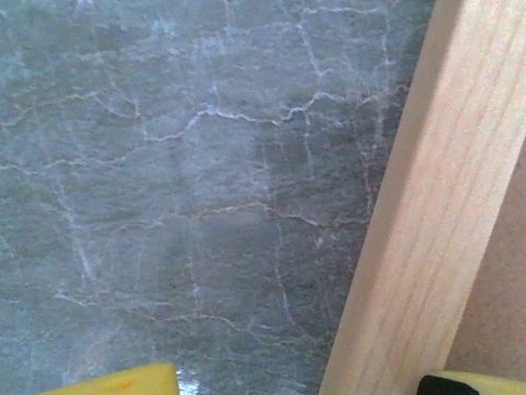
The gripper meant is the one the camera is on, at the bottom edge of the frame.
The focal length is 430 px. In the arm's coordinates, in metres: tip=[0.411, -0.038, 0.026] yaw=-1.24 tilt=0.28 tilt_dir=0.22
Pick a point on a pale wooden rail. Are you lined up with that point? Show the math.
Pale wooden rail: pixel (499, 14)
Spot straight below the gripper: (305, 347)
Gap right in the image ≈ 0.037 m
Gap up in the image ≈ 0.074 m
Image right, in the arm's axes = (cos(yaw), sin(yaw)) = (cos(-1.24), sin(-1.24)) = (0.325, -0.946)
Image up, in the arm's axes = (-sin(yaw), cos(yaw)) = (0.946, 0.325)
Move = gap right * image right + gap up * image up = 0.037 * (0.325, -0.946) + 0.074 * (0.946, 0.325) = (0.082, -0.011) m
Target = tip + move = (0.411, -0.038) + (0.082, -0.011) = (0.493, -0.049) m
Length of the move = sqrt(0.082^2 + (-0.011)^2) = 0.083 m
Lined up (within 0.02 m)? 0.083 >= 0.02, so no
